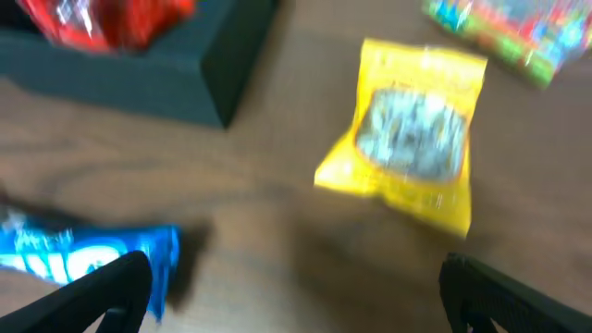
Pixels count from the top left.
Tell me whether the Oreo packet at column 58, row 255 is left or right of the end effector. The answer is left.
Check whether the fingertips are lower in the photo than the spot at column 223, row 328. No.
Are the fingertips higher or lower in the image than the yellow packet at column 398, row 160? In the image, the fingertips appear lower than the yellow packet at column 398, row 160.
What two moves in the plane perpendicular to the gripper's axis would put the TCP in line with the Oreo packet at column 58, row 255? You'd move 13.7 cm left and 4.9 cm down.
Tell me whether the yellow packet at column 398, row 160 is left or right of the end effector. The answer is right.
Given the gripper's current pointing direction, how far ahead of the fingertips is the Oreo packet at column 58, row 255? Roughly 6.3 cm.
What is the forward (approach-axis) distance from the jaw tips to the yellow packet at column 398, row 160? About 12.5 cm.
